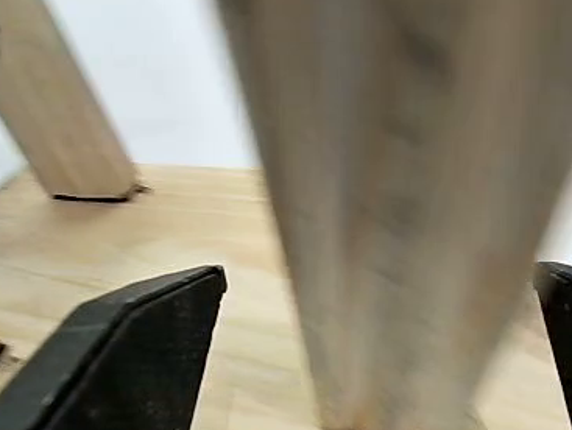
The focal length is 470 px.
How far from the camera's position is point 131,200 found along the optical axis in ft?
0.85

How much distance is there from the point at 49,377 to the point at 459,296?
5.8 cm

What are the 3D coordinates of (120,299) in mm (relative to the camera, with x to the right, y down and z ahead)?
(-25, 13, 77)

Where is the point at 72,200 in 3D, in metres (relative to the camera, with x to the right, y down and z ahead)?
(-0.108, -0.007, 0.267)

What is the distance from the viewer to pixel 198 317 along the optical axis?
9.4cm

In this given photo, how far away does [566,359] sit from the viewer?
77mm

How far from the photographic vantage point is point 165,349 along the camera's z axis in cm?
8.1

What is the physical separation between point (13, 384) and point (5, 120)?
0.690 feet

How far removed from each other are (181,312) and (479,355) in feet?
0.18

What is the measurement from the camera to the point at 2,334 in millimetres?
187

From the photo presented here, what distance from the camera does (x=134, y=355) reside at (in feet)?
0.24

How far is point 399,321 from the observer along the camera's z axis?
0.268 feet

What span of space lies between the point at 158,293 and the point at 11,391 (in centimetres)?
2.6

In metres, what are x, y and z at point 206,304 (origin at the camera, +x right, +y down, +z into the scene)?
(-0.016, 0.018, 0.097)

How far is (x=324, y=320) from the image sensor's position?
0.09 meters

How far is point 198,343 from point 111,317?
2.6 centimetres

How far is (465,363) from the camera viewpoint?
0.09 meters
